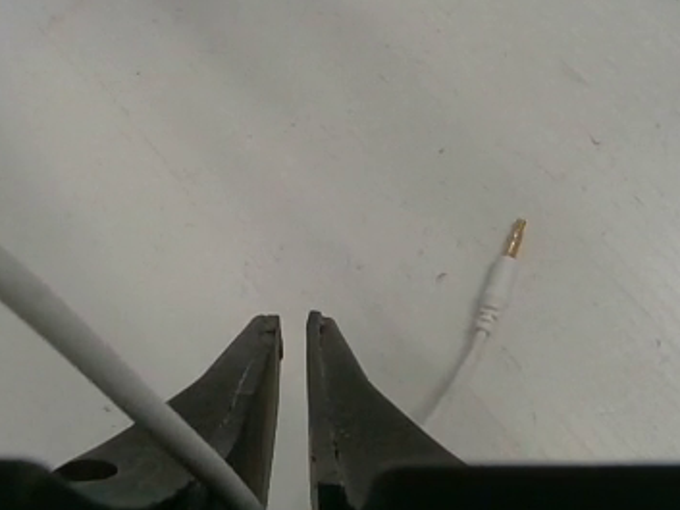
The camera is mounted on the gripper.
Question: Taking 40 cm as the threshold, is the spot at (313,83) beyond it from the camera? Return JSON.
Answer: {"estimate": false}

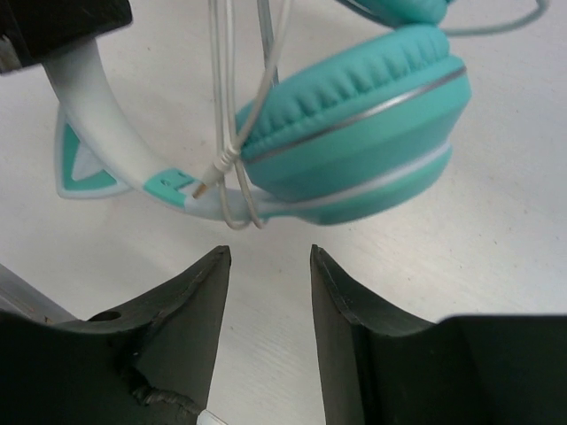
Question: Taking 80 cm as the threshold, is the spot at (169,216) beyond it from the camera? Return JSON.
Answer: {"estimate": false}

